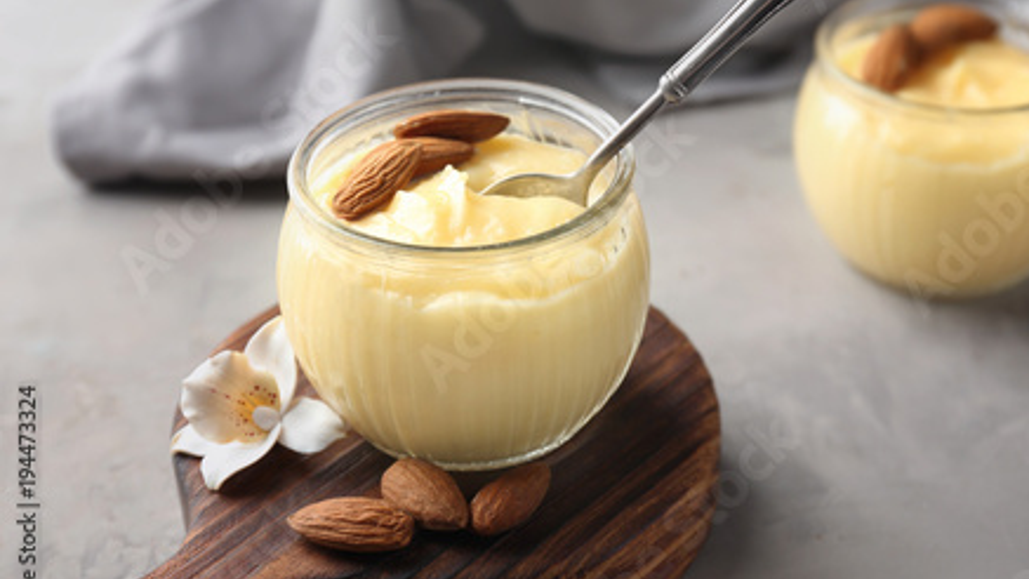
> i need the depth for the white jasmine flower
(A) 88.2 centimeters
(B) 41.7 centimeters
B
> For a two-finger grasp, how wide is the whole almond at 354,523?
1.0 centimeters
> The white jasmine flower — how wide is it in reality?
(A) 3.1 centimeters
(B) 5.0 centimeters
A
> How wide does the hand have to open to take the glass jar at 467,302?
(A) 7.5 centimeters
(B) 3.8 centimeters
A
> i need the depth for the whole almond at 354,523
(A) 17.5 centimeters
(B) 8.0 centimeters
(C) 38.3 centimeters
C
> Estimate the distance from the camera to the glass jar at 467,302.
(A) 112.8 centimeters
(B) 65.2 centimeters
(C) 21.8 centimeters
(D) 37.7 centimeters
D
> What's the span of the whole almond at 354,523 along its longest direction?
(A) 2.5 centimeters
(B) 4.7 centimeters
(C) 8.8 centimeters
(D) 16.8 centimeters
A
